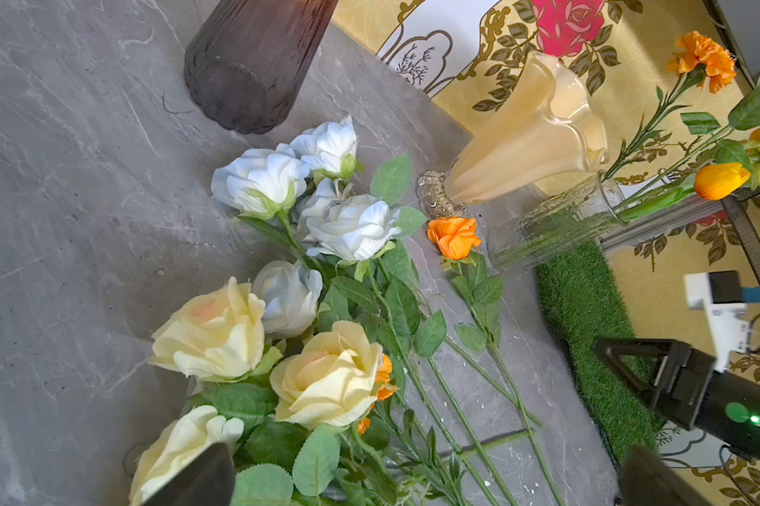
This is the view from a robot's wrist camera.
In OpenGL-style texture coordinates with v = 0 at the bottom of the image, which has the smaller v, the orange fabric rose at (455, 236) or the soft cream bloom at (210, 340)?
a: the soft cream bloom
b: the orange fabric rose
a
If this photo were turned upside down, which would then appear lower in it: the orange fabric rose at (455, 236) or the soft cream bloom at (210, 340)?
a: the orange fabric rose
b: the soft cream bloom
a
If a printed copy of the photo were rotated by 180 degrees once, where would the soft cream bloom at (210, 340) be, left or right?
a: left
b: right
b
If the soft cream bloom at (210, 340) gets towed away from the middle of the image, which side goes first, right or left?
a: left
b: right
a
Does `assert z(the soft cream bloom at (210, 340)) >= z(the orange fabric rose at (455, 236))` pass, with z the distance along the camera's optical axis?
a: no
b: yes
a
